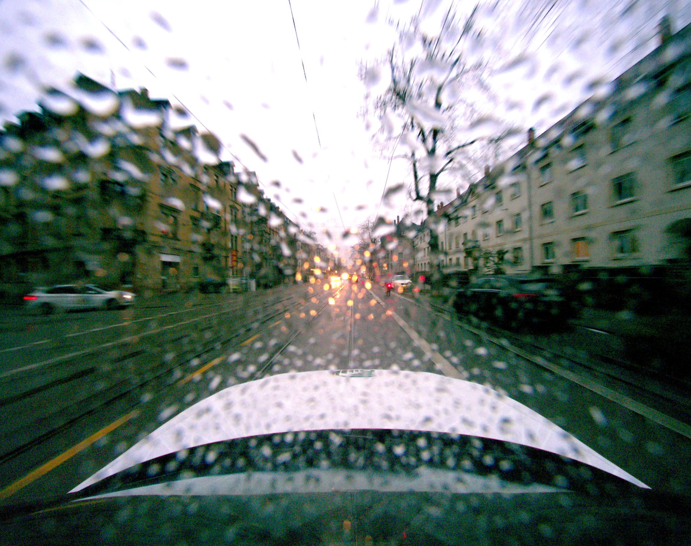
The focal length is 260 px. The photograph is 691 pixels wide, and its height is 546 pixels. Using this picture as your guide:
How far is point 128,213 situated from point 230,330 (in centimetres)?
2395

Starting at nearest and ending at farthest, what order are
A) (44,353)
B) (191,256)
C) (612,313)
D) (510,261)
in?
(44,353)
(612,313)
(510,261)
(191,256)

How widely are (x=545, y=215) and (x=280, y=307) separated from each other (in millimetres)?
20917

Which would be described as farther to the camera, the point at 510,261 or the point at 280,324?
the point at 510,261

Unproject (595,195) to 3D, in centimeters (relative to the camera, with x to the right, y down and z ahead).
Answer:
(1496, -458, 1577)

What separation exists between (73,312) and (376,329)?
17556 millimetres

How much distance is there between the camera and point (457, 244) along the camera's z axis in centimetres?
3727

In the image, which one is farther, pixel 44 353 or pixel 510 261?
pixel 510 261

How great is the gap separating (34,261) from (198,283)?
1362 centimetres

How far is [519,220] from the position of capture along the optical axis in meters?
23.3

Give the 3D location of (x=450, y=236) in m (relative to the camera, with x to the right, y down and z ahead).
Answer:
(15.23, -5.20, 39.19)

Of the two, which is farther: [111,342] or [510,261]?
[510,261]

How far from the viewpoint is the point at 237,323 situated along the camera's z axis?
29.8 ft

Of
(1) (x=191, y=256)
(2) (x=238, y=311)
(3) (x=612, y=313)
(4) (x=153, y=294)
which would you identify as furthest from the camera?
(1) (x=191, y=256)

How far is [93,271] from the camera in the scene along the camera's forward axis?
60.4 ft

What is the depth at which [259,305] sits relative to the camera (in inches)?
595

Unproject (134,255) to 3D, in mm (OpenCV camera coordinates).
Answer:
(-17579, -1264, 21040)

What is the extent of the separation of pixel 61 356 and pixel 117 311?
1219cm

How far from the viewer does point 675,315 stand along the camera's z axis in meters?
4.15

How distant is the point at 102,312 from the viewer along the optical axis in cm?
1496

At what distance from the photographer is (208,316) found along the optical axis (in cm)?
1109

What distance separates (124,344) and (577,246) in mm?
23906

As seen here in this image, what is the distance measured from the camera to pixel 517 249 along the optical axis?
23711 mm
